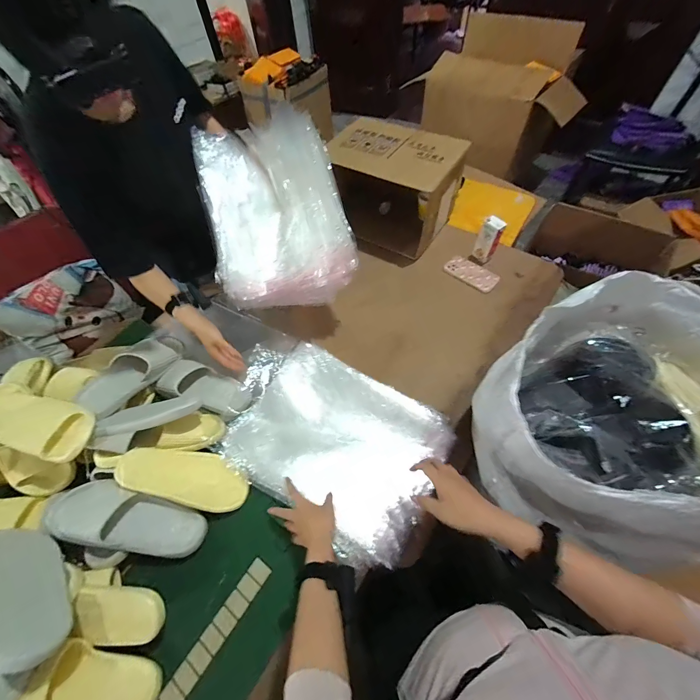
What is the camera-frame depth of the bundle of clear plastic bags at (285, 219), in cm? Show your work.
Edge pixels: (281, 102), (319, 305)
True size parallel to the image plane ~ 49.2 cm
Apparent size = sqrt((319 - 281)**2 + (305 - 102)**2) = 207 px
Focal length ~ 300 px
Distance = focal length * true size / apparent size = 300 * 49.2 / 207 = 71.3 cm
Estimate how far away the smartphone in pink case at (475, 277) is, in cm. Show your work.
Edge pixels: (448, 261), (495, 286)
True size parallel to the image plane ~ 17.0 cm
Apparent size = sqrt((495 - 448)**2 + (286 - 261)**2) = 53 px
Distance = focal length * true size / apparent size = 300 * 17.0 / 53 = 96.2 cm
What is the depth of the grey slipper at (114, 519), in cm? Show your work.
Edge pixels: (46, 506), (207, 528)
True size parallel to the image plane ~ 32.1 cm
Apparent size = sqrt((207 - 46)**2 + (528 - 506)**2) = 162 px
Distance = focal length * true size / apparent size = 300 * 32.1 / 162 = 59.4 cm
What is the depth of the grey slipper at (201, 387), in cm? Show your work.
Edge pixels: (164, 372), (249, 406)
True size parallel to the image plane ~ 23.5 cm
Apparent size = sqrt((249 - 164)**2 + (406 - 372)**2) = 92 px
Distance = focal length * true size / apparent size = 300 * 23.5 / 92 = 76.6 cm
